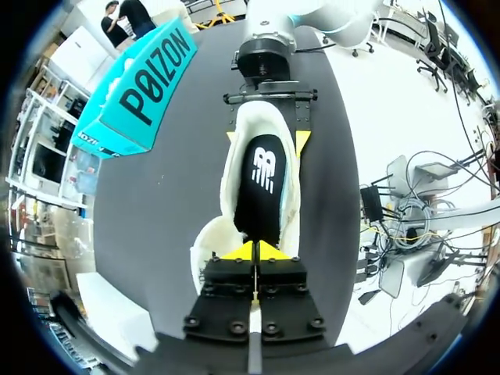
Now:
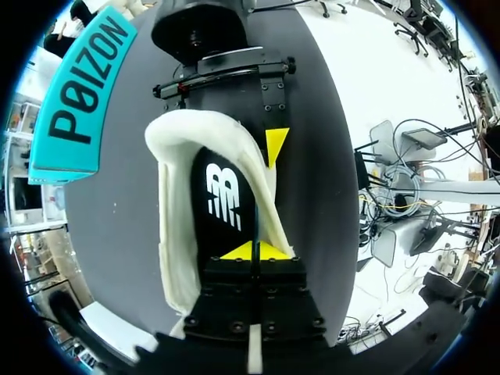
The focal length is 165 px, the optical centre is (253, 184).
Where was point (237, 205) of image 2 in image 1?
[272, 175]
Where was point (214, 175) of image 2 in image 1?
[260, 154]
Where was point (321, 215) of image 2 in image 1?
[330, 199]
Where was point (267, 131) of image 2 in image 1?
[297, 132]
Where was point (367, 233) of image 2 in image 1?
[377, 264]
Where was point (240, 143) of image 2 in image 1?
[283, 124]
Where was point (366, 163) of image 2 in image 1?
[381, 196]
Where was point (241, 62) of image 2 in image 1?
[284, 89]
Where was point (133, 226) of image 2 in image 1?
[173, 196]
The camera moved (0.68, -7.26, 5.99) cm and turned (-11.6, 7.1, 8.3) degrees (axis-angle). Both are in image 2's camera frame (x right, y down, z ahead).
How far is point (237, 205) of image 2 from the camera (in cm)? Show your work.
In image 1: (272, 175)
Lens distortion: small
Without the rotation = (272, 175) rotated by (11.6, -7.1, -8.3) degrees = (248, 140)
Shift in y = 140 - 205 = -65 px
Pixels from centre = 140 - 184 = -44 px
Depth = (focal length * move down - pixels from centre * move ahead) / shift = (165 * (-7.26) - (-44) * 5.99) / (-65) = (-1197.9 - (-263.56)) / (-65) = -934.34 / (-65) = 14.4 cm
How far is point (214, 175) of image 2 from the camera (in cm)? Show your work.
In image 1: (260, 154)
Lens distortion: small
Without the rotation = (260, 154) rotated by (11.6, -7.1, -8.3) degrees = (232, 118)
Shift in y = 118 - 175 = -57 px
Pixels from centre = 118 - 184 = -66 px
Depth = (focal length * move down - pixels from centre * move ahead) / shift = (165 * (-7.26) - (-66) * 5.99) / (-57) = (-1197.9 - (-395.34)) / (-57) = -802.56 / (-57) = 14.1 cm
